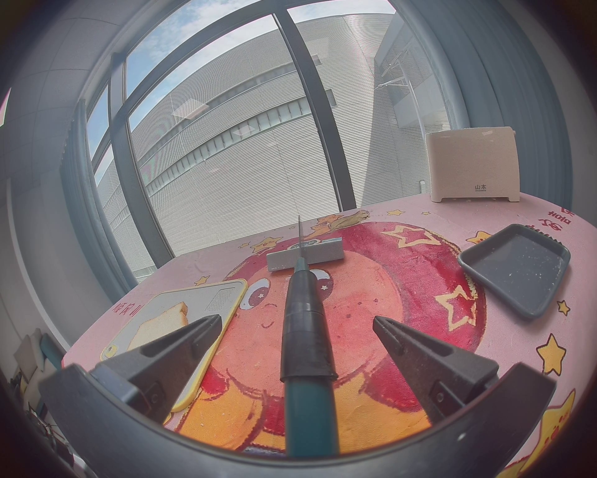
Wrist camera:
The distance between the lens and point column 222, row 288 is 22.5 cm.
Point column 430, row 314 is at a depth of 9.5 cm.
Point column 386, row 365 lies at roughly 7.7 cm from the camera.
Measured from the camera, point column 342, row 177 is 61.7 cm away.
